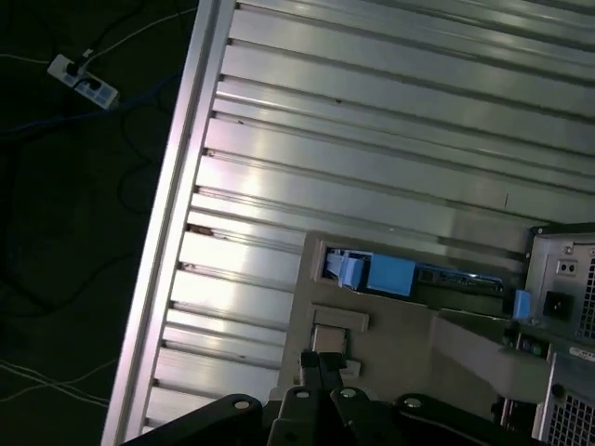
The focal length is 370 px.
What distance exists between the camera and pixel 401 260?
220 millimetres

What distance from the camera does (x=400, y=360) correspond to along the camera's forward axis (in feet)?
1.207

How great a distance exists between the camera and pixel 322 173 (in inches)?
15.21

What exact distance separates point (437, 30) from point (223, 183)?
0.929ft

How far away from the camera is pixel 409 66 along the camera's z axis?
392mm

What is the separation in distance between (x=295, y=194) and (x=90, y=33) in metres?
1.244

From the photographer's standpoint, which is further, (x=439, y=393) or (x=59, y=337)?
(x=59, y=337)

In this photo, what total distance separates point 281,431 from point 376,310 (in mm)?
293

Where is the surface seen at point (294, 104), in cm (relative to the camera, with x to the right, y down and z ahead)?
(-0.1, -12.9, 38.7)

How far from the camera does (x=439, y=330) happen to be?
0.358 metres

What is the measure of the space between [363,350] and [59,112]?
128.1cm

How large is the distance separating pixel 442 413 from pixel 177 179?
1.125ft

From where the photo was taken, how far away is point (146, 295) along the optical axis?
37.1 cm

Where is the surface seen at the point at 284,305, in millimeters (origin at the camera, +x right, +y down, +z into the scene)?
(-11, 79, 376)

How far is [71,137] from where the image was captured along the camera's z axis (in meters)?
1.196

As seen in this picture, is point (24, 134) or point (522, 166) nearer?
point (522, 166)

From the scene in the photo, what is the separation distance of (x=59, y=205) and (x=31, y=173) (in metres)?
0.140

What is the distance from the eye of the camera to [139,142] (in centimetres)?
120.6

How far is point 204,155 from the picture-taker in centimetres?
38.7

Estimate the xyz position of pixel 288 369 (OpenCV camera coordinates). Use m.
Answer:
(-0.007, 0.140, 0.364)

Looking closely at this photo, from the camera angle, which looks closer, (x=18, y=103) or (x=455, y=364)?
(x=455, y=364)
